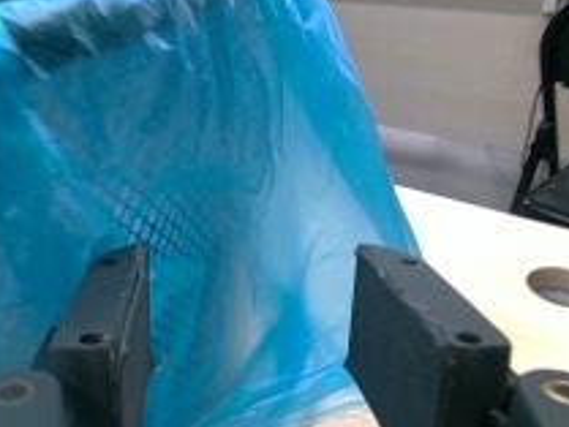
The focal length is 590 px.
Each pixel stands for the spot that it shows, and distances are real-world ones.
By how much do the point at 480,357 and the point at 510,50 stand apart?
1668mm

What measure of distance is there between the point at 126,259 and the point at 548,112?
106.0cm

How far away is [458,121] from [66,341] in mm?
1788

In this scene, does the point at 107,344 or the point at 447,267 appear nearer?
the point at 107,344

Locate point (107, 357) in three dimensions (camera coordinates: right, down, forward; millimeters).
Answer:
(-21, 17, 68)

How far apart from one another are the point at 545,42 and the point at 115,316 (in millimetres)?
1000

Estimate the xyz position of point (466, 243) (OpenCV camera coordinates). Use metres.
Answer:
(0.151, 0.026, 0.525)

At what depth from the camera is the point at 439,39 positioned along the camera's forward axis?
1695 mm

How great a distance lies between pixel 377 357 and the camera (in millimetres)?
95

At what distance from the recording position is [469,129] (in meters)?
1.753

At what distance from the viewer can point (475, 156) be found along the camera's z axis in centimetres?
178.8

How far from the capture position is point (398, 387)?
0.087 m

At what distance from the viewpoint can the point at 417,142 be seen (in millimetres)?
1883

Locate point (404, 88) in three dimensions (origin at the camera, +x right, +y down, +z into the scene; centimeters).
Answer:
(33.8, -35.9, 181.1)

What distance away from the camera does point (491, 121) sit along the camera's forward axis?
1704mm

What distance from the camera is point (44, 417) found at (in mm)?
58

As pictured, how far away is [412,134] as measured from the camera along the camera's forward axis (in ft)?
6.232

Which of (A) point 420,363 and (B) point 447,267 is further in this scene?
(B) point 447,267
